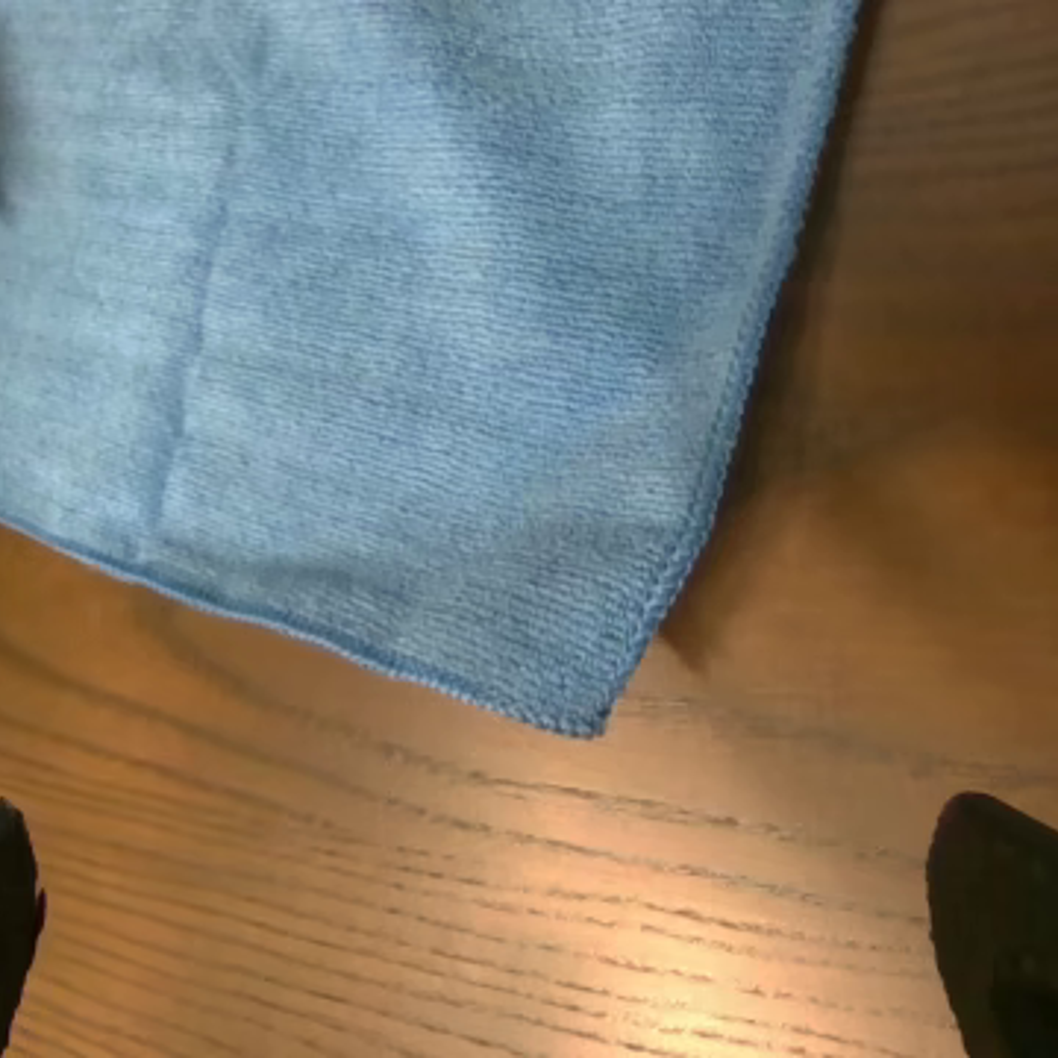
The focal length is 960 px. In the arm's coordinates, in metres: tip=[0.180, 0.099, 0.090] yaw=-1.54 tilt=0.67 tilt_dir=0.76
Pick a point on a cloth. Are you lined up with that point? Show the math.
Cloth: at (310, 307)
Going straight down, the gripper lands at: (719, 730)
Gap right in the image ≈ -0.098 m
Gap up in the image ≈ 0.096 m
Image right, in the arm's axes = (cos(yaw), sin(yaw)) = (cos(-1.54), sin(-1.54)) = (0.031, -1.000)
Image up, in the arm's axes = (-sin(yaw), cos(yaw)) = (1.000, 0.031)
Move = gap right * image right + gap up * image up = -0.098 * (0.031, -1.000) + 0.096 * (1.000, 0.031) = (0.093, 0.101) m
New position = tip + move = (0.180, 0.099) + (0.093, 0.101) = (0.273, 0.200) m
Length of the move = sqrt(0.093^2 + 0.101^2) = 0.137 m
Lined up (within 0.02 m)? 0.137 >= 0.02, so no
